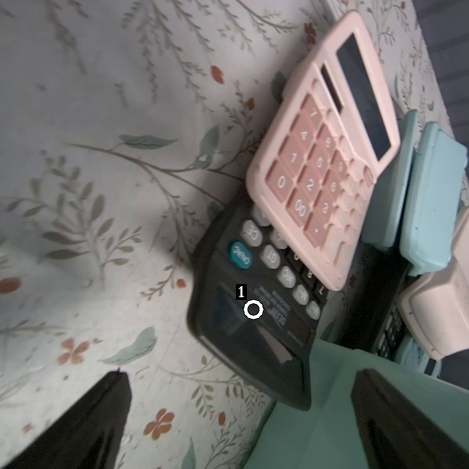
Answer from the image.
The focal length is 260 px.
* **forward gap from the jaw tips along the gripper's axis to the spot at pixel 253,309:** 5.3 cm
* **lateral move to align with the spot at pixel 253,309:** right 0.9 cm
